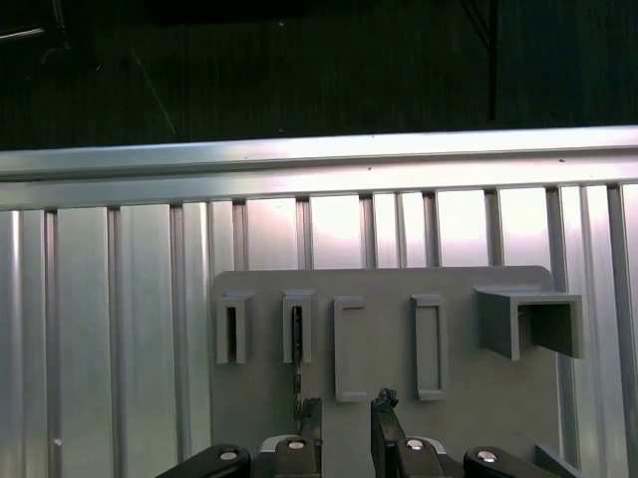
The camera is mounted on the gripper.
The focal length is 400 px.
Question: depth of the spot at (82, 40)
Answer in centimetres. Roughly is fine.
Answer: About 104 cm from the camera.

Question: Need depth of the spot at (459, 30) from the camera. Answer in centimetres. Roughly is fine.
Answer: I'd say 107 cm.

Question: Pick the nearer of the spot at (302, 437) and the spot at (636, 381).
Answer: The spot at (302, 437), it seems.

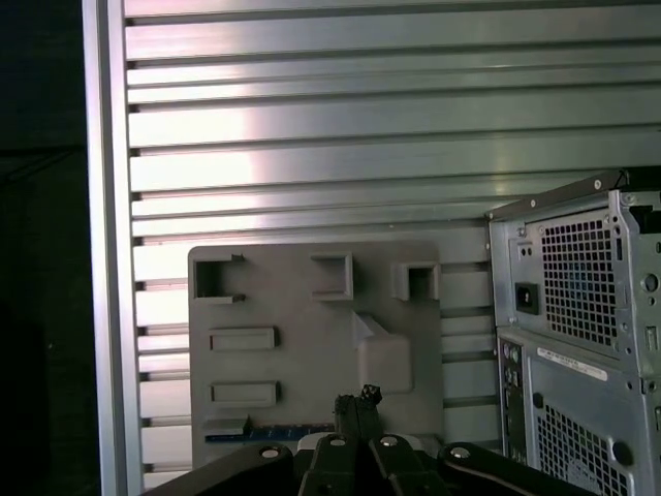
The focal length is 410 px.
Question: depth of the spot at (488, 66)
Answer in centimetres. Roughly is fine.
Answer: About 37 cm from the camera.

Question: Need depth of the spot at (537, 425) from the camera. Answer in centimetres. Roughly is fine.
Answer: I'd say 29 cm.

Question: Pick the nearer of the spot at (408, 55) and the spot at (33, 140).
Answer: The spot at (408, 55), it seems.

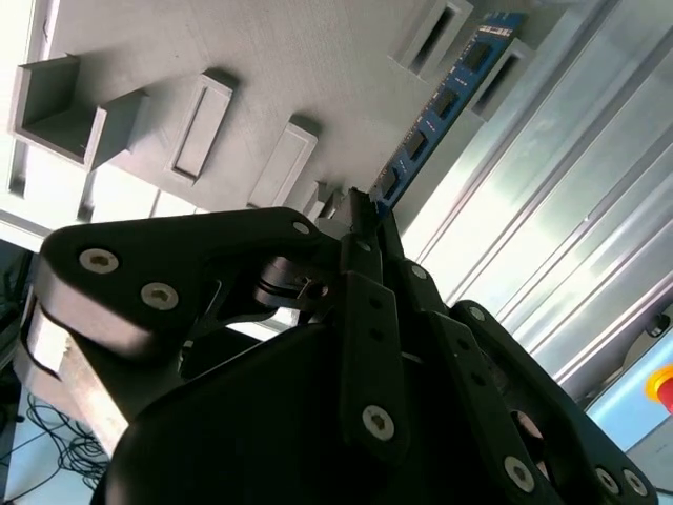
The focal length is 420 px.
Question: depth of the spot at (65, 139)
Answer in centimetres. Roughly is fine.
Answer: About 20 cm from the camera.

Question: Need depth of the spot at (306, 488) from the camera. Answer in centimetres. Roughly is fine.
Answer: I'd say 6 cm.

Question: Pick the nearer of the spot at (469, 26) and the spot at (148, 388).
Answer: The spot at (148, 388), it seems.

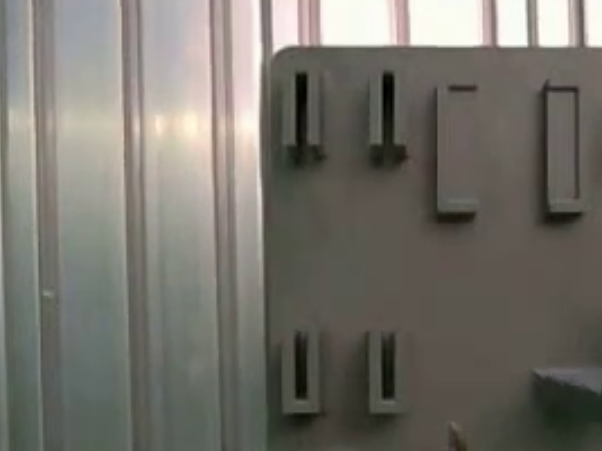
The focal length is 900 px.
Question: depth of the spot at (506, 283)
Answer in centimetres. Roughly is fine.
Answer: About 38 cm from the camera.

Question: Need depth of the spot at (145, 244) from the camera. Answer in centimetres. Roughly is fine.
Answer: I'd say 41 cm.

